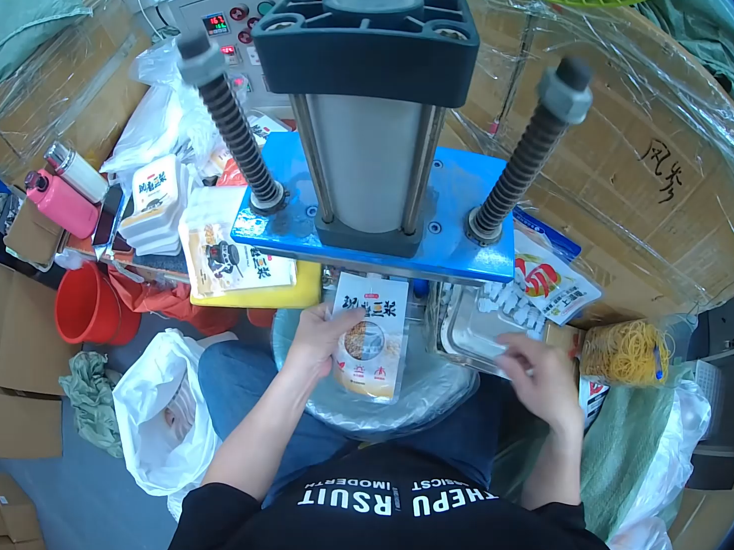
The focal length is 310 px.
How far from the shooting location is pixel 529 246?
33.5 centimetres

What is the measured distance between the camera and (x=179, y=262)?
1.555ft

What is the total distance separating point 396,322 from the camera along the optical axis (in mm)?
384

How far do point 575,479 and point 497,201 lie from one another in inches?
14.12

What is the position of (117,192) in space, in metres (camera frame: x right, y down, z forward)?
(-0.595, -0.195, 0.536)

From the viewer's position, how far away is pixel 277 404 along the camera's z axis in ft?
1.042

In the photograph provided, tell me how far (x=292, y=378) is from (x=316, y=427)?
0.696 feet

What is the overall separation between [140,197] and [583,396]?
829mm

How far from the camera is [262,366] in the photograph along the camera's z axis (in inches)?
20.13

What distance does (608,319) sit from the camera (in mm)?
333

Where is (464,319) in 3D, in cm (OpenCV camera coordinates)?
(14.2, 6.4, 42.9)

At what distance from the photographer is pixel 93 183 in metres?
0.482

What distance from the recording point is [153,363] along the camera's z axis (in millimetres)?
640

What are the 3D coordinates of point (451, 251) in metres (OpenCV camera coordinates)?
(0.066, -0.017, 0.231)

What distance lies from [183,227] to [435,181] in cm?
35.4

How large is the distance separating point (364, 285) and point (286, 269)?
0.383 feet

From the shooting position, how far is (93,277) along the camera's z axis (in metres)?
0.847

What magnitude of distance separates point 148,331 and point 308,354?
1.244m
